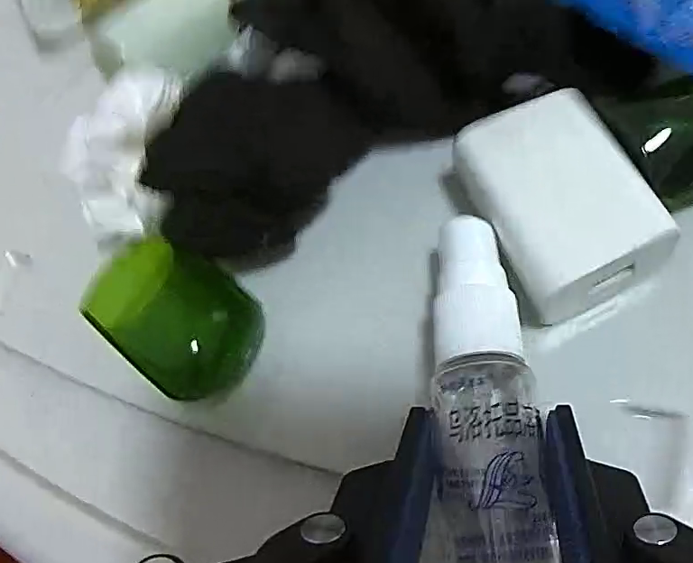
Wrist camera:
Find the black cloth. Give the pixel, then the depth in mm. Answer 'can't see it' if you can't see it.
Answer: (380, 64), 143 millimetres
